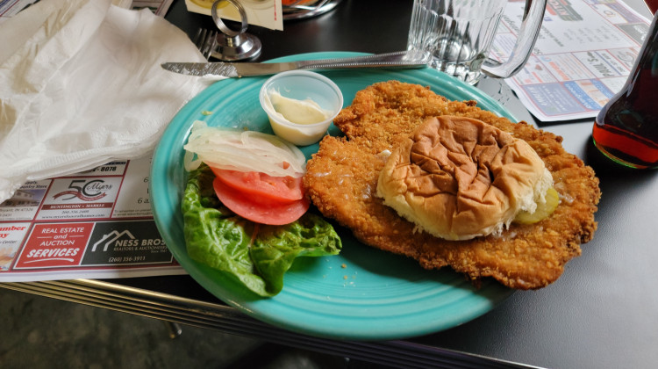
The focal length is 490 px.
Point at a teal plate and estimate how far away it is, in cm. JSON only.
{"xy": [345, 276], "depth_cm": 31.6}
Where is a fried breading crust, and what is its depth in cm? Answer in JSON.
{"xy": [396, 234], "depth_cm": 32.5}
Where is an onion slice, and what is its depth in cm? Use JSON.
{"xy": [242, 151], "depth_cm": 35.1}
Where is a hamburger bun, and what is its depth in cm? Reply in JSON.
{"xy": [463, 178], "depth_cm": 31.9}
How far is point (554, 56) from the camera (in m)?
0.521
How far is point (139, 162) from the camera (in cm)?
40.3
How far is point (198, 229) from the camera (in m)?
0.302
